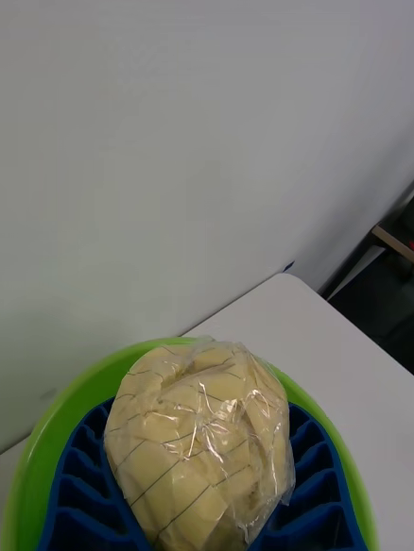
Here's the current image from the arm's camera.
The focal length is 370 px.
Compute the depth of point (387, 549) in camera coordinates. Reply in plain English.
=> Its depth is about 15.2 inches.
Compute the depth of the point at (200, 447) in camera coordinates. Reply in plain English.
=> 3.4 inches or so.
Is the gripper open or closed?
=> Open, with its fingers apart
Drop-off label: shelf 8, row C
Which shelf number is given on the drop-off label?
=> The label gives shelf 8.
Is the camera more than 9 inches away from point (43, 32)? Return a boolean.
=> false
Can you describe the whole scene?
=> A pale yellow item wrapped in clear plastic with thin dark lines sits between two ribbed blue gripper fingers. A rounded bright green container rim is around them, on a white surface next to a plain, pale wall. Some dark objects are partly visible at the right edge.
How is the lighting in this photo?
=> The lighting is rather dim, with some bright glints on the clear plastic.
